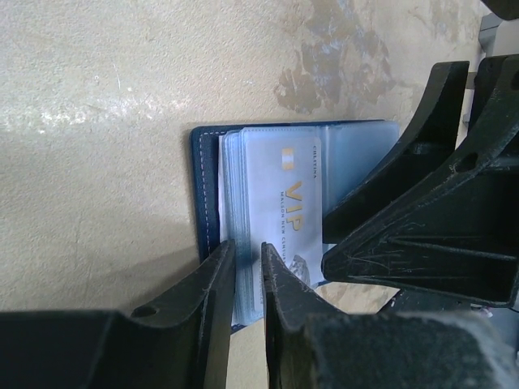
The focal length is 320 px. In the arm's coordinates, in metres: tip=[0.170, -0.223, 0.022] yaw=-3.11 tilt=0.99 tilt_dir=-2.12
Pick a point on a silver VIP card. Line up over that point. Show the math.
Silver VIP card: pixel (290, 203)
Where the gripper would land: (247, 249)
Error right in the image ≈ 0.027 m
Error up in the image ≈ 0.020 m
Image right, in the arm's axes = (cos(yaw), sin(yaw)) = (cos(-3.11), sin(-3.11)) = (-1.000, -0.032)
Image up, in the arm's axes = (-sin(yaw), cos(yaw)) = (0.032, -1.000)
Move = error right × image right + error up × image up = 0.027 × (-1.000, -0.032) + 0.020 × (0.032, -1.000) = (-0.026, -0.021) m
Goal = tip + move = (0.170, -0.223) + (-0.026, -0.021) = (0.144, -0.244) m
Length of the move = √((-0.026)² + (-0.021)²) = 0.033 m
Already lined up (within 0.02 m)? 0.033 ≥ 0.02, so no
